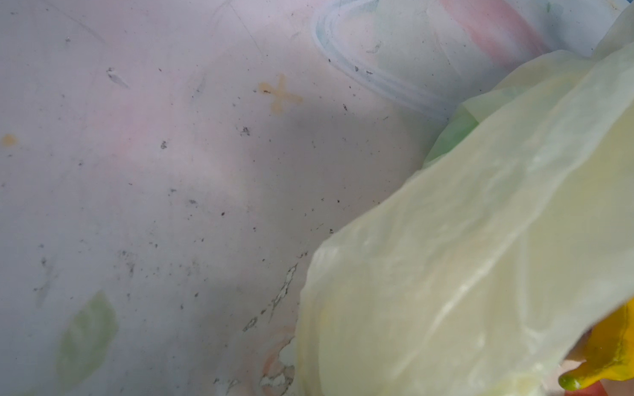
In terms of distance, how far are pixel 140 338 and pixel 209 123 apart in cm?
9.3

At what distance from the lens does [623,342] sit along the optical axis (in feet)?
0.429

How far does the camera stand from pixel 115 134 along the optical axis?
0.137m

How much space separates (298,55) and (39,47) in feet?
0.377

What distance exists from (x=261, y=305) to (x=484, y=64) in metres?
0.246

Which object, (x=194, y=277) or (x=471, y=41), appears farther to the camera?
(x=471, y=41)

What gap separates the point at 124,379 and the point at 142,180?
0.075m

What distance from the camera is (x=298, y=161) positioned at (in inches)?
6.27

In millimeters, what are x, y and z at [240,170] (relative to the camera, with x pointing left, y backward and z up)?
(37, -149, 12)

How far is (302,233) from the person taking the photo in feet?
0.491

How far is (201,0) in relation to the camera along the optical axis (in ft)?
0.550

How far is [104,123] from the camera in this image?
137mm

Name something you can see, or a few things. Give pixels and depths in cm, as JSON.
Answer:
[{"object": "yellow banana", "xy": [620, 345], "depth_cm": 13.0}]

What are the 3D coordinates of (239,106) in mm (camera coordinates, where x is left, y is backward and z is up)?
(39, -158, 44)

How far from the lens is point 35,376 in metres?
0.107

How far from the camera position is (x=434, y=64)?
0.704 feet

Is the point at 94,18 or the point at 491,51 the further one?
the point at 491,51

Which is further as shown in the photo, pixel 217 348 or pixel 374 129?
pixel 374 129
